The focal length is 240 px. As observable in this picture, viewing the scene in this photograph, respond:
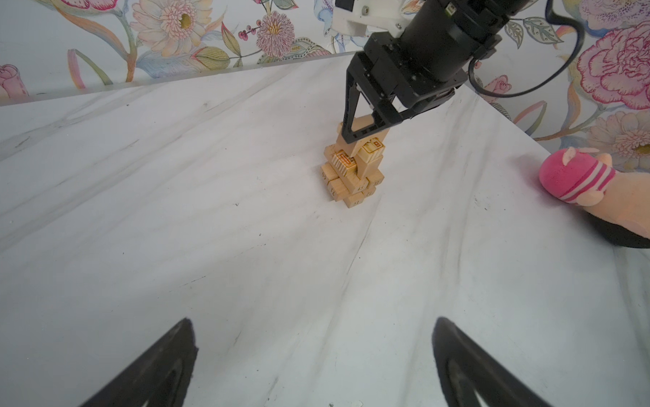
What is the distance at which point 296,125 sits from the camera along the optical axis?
0.42 metres

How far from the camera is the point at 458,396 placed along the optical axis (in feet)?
0.28

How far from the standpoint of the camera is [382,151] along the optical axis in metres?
0.30

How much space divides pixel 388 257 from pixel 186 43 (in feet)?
1.64

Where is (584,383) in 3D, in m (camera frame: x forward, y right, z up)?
(0.290, 0.287, -0.186)

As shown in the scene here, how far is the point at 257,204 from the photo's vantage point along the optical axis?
0.33m

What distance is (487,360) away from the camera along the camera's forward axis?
7.4 cm

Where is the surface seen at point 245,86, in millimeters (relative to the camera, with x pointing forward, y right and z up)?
(453, -153, 211)

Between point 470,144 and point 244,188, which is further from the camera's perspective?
point 470,144

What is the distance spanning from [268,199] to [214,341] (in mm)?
165

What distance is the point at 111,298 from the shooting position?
238mm

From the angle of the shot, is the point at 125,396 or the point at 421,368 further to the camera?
the point at 421,368

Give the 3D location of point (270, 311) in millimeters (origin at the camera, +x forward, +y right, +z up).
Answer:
(262, -59, -108)

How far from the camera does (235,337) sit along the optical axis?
0.800ft

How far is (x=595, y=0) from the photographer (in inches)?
17.94

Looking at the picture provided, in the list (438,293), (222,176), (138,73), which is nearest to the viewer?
(438,293)

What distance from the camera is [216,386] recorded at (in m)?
0.22

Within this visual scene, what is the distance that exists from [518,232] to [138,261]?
0.52 m

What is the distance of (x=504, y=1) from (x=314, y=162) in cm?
27.0

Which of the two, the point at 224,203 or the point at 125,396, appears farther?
the point at 224,203

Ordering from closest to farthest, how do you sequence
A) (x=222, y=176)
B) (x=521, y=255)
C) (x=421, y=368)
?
(x=421, y=368) < (x=222, y=176) < (x=521, y=255)

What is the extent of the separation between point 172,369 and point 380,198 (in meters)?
0.33

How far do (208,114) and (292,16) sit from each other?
29.3 cm
